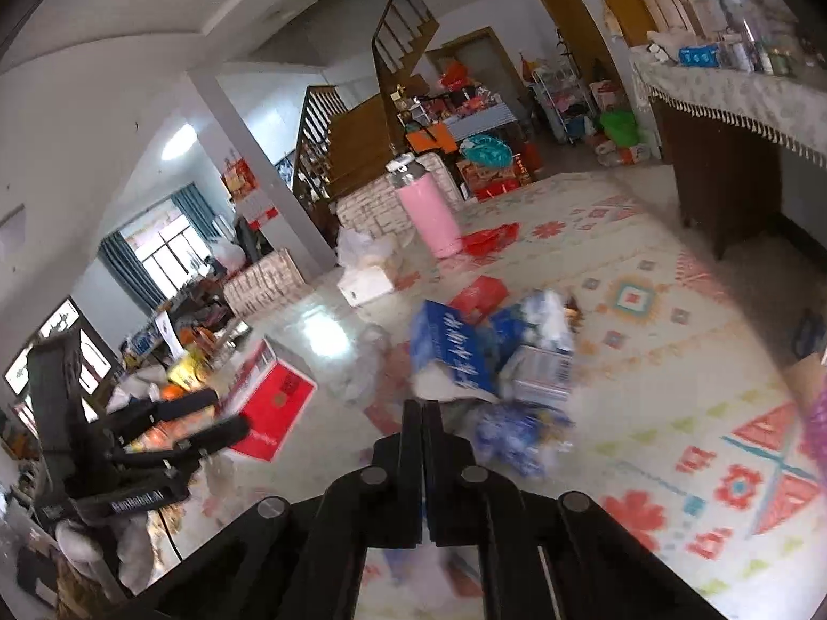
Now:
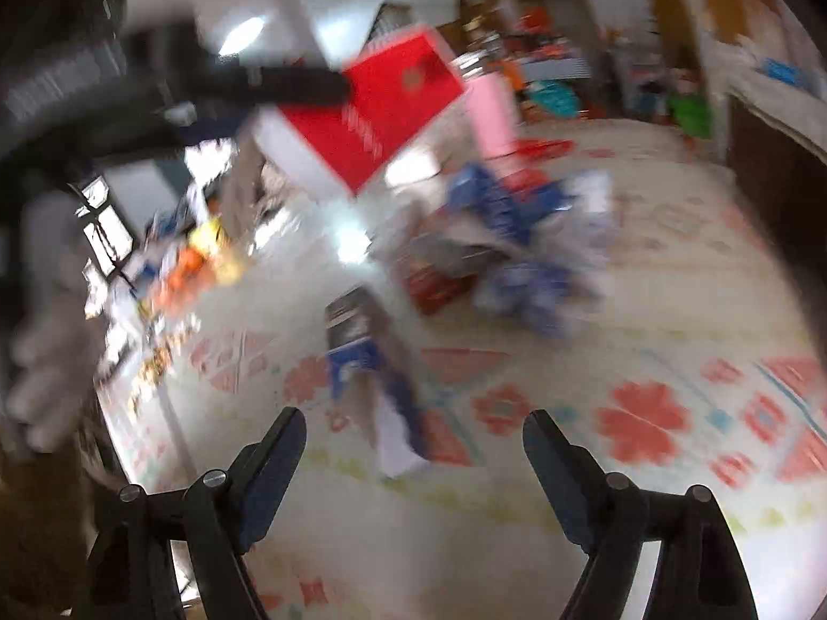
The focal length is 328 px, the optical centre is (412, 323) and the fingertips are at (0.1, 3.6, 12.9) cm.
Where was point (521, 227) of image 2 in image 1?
[488, 372]
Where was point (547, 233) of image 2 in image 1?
[514, 377]
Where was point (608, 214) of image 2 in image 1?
[567, 335]
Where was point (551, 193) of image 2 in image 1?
[510, 320]
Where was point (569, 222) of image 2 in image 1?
[533, 358]
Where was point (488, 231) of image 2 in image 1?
[457, 383]
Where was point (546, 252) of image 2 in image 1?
[516, 394]
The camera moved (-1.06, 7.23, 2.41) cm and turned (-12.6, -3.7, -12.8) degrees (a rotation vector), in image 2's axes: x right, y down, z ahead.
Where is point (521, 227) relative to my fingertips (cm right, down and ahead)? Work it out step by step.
In image 1: (488, 372)
Lens distortion: too large to triangulate
Depth ≈ 24.4 cm
Right of the camera ≈ 8.7 cm
Down from the camera ≈ -7.6 cm
Offset = (right, down, depth) − fingertips = (8.7, -7.6, 24.4) − (0.1, 3.6, 12.9) = (8.6, -11.2, 11.5) cm
Between the fingers? no
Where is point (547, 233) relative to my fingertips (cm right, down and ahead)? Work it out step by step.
In image 1: (514, 377)
Lens distortion: too large to triangulate
Depth ≈ 21.1 cm
Right of the camera ≈ 9.5 cm
Down from the camera ≈ -6.3 cm
Offset = (right, down, depth) − fingertips = (9.5, -6.3, 21.1) − (0.1, 3.6, 12.9) = (9.4, -9.9, 8.2) cm
Between the fingers? no
